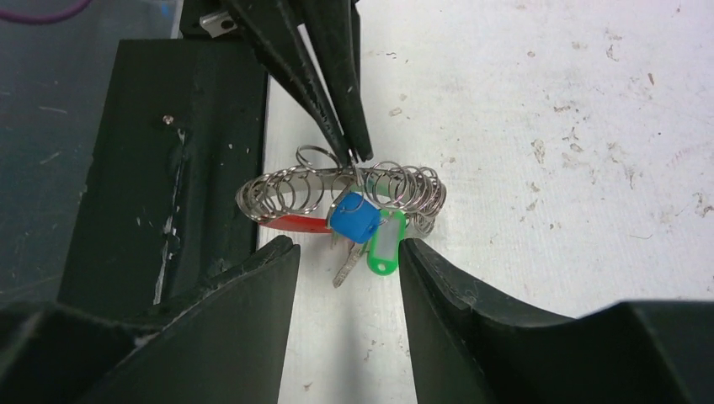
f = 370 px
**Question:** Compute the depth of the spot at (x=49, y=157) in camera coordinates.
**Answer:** 11.3 inches

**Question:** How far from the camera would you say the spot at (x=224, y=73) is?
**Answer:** 12.6 inches

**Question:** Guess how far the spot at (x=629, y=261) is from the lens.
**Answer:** 10.7 inches

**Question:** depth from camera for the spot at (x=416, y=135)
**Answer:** 11.9 inches

